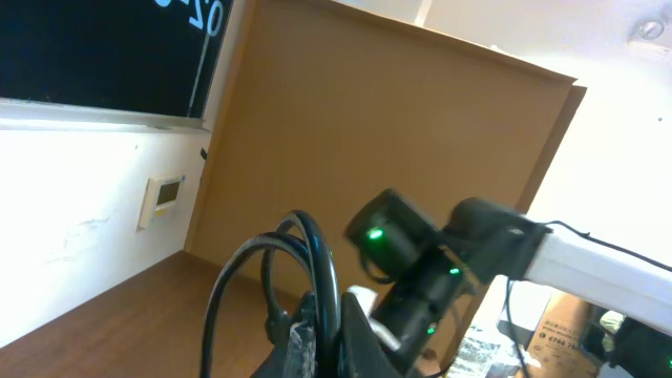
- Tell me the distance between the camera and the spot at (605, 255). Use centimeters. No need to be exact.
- 32 cm
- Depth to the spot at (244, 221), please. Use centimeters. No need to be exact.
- 100 cm
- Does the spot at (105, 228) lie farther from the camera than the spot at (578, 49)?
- No
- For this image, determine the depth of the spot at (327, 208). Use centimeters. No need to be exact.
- 95 cm
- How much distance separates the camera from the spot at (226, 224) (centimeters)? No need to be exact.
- 101 cm
